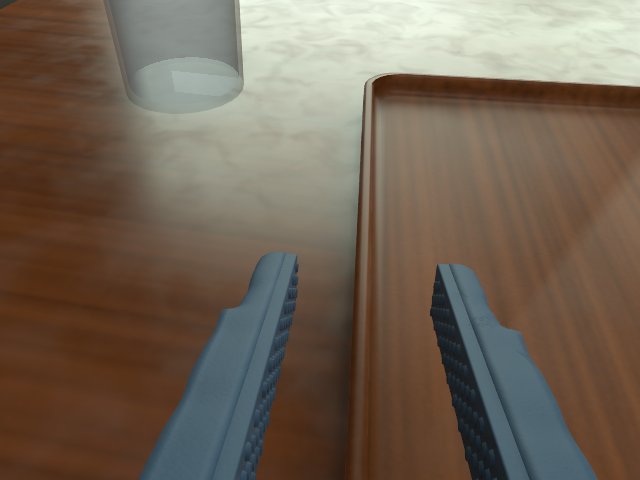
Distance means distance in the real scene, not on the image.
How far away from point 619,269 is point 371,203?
0.371ft

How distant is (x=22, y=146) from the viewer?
12.57 inches

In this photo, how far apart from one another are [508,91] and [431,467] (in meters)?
0.269

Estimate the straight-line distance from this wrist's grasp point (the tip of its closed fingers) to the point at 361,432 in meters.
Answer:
0.046

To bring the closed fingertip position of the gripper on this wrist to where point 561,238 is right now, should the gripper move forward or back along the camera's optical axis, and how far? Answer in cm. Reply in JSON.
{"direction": "forward", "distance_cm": 9.1}

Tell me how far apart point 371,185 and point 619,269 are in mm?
117

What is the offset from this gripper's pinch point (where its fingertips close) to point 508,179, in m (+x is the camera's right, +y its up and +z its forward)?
(0.087, 0.045, 0.127)

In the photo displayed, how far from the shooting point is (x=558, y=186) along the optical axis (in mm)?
290

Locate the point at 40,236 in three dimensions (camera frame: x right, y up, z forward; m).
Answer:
(-0.132, 0.002, 0.260)

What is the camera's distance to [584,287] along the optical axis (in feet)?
0.768

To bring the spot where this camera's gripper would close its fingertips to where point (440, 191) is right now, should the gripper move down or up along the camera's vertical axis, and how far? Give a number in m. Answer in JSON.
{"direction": "up", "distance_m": 0.038}

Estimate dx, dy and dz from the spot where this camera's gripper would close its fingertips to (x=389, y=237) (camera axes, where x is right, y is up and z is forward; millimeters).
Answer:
(19, 14, 89)

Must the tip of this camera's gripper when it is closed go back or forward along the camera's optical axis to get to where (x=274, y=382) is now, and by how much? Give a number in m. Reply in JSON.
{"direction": "back", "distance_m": 0.047}

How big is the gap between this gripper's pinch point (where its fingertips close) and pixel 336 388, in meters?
0.053

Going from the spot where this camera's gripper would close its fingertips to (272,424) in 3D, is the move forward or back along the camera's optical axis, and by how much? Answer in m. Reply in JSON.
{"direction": "forward", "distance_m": 0.022}

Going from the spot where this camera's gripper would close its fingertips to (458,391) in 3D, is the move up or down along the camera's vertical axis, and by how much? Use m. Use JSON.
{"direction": "down", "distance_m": 0.020}

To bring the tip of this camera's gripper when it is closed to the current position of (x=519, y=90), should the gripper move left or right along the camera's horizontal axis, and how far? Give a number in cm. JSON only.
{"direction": "right", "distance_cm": 11.7}

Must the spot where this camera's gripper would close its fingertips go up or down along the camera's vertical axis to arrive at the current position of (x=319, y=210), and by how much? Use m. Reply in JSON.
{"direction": "up", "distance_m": 0.028}

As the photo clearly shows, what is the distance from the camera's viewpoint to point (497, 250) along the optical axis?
251mm

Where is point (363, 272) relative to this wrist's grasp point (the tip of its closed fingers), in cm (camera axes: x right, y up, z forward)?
(0.4, 0.0, 5.4)
